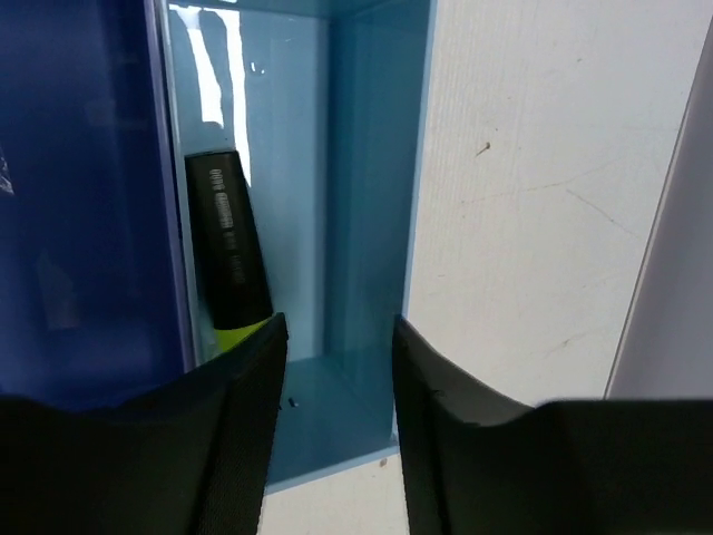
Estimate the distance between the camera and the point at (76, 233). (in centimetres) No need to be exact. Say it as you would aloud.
sixteen centimetres
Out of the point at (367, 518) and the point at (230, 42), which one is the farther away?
the point at (367, 518)
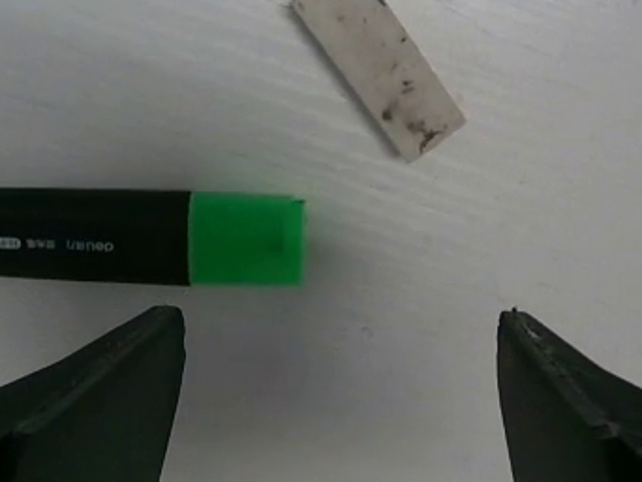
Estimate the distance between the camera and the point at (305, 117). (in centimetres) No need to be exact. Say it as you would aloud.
twenty-one centimetres
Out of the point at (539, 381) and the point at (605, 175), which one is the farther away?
the point at (605, 175)
